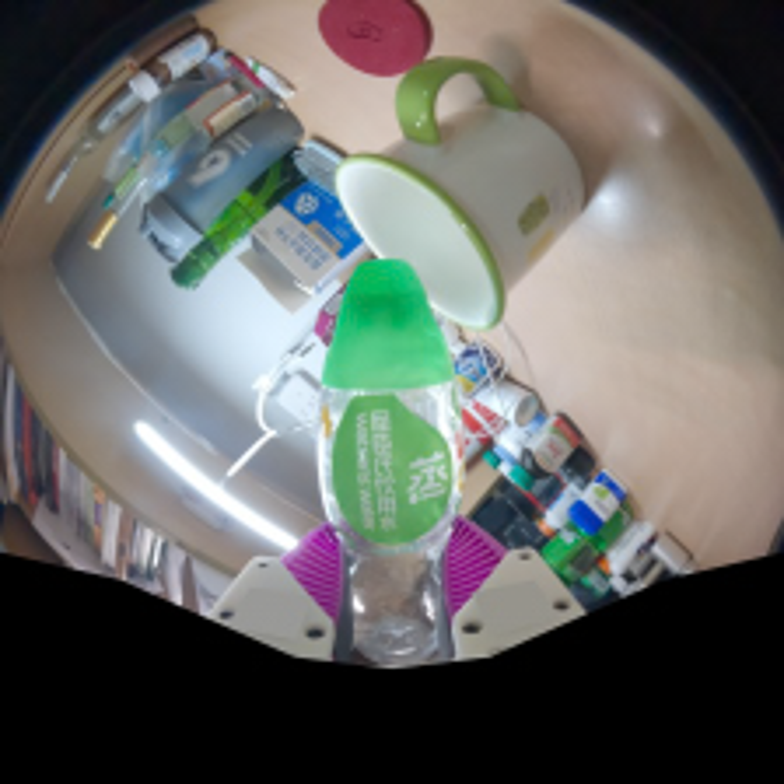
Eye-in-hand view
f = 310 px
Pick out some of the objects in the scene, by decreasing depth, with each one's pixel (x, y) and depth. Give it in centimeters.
- blue and white box: [309, 232], 32.3 cm
- book: [173, 568], 30.8 cm

